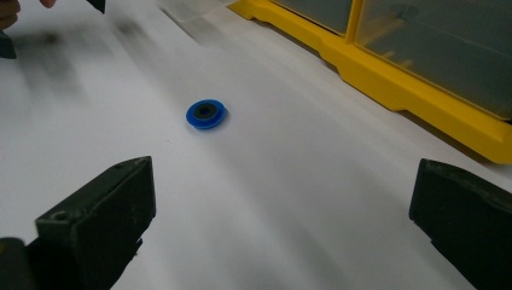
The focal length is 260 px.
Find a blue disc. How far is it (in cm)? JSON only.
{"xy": [207, 111], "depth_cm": 20.1}
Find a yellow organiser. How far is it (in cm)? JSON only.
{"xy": [420, 51], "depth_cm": 17.2}
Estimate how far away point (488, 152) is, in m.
0.151
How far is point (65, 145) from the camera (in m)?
0.199
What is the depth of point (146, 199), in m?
0.081
